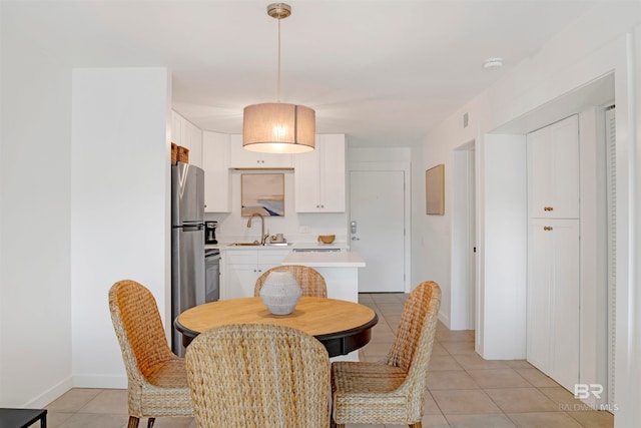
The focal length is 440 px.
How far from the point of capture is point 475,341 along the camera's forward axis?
417 centimetres

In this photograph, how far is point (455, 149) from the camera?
15.3 ft

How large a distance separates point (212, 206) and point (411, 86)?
119 inches

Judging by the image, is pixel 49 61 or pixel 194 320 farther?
pixel 49 61

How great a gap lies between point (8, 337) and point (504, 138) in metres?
3.79

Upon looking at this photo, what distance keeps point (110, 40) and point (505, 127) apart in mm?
2877

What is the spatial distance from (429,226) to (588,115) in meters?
3.04

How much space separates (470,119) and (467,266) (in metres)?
1.60

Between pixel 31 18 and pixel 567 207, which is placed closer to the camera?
pixel 31 18

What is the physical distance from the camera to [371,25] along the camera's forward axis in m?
2.49

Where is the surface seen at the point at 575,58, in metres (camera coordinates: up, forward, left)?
(0.85, 2.45, -1.40)

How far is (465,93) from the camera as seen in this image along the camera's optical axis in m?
3.85

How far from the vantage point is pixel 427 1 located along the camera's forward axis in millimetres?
2221

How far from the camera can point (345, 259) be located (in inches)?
140

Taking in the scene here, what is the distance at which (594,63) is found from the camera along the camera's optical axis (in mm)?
2270

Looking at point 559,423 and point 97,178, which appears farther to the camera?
point 97,178

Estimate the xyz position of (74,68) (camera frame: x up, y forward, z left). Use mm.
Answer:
(1051, 3217, 1779)

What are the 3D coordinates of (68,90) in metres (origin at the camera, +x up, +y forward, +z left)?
(0.88, 3.19, 1.81)

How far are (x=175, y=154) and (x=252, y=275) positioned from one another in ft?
6.62

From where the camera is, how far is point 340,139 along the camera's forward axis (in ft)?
18.5

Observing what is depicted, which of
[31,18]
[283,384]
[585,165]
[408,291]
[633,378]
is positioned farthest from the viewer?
[408,291]

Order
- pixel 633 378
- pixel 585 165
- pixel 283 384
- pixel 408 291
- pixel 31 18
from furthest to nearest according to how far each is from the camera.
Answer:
pixel 408 291
pixel 585 165
pixel 31 18
pixel 633 378
pixel 283 384

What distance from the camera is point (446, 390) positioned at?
3.15 meters
